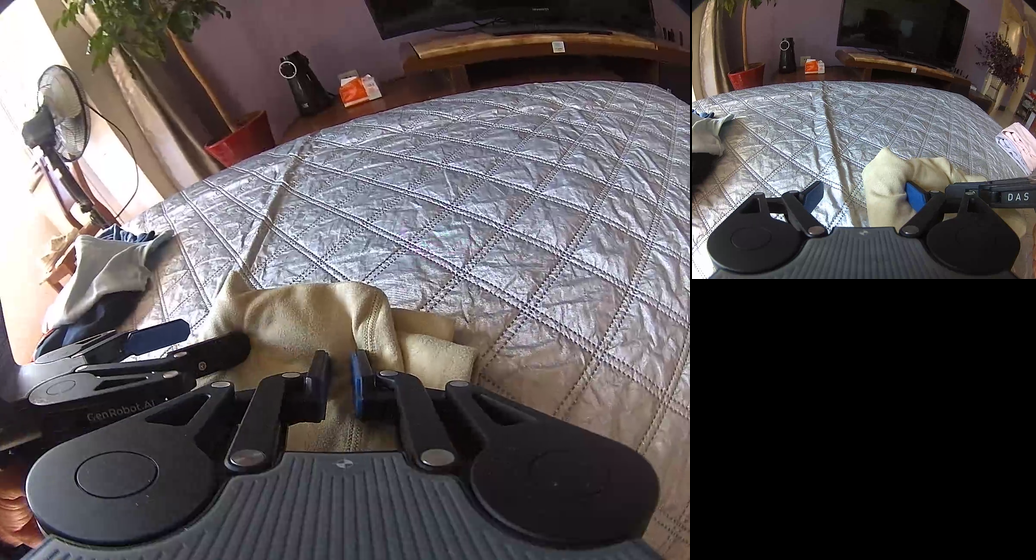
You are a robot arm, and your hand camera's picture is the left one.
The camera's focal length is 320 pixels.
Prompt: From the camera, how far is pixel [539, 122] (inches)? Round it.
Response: Pixel [539, 122] sits about 11 in away.

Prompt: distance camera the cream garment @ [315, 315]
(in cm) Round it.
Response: Maybe 16 cm.

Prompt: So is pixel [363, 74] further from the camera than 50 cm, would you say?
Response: Yes

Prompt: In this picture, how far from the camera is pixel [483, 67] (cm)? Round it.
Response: I'd say 72 cm.

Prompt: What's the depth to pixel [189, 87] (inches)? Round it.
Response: 44 in, roughly.

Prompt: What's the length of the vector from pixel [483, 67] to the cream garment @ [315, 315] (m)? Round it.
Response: Roughly 0.97 m in a straight line.

